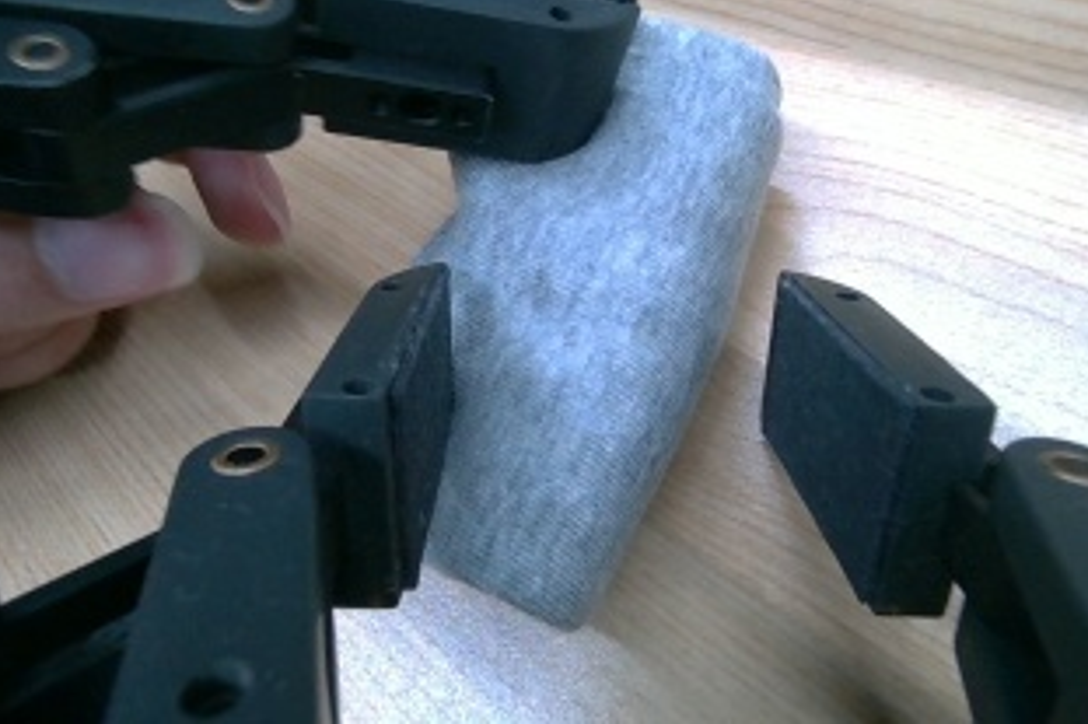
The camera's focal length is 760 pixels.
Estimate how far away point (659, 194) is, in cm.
10.4
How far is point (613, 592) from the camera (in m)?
0.104
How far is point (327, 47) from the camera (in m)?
0.093
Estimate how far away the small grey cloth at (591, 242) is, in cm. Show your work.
Physical size ≈ 7.5 cm
Opposite edges: (467, 579), (674, 22)
Size in the image = √((674 − 467)² + (579 − 22)²) = 594 px
Distance = focal length × physical size ÷ size in the image = 760 × 7.5 ÷ 594 = 9.6 cm
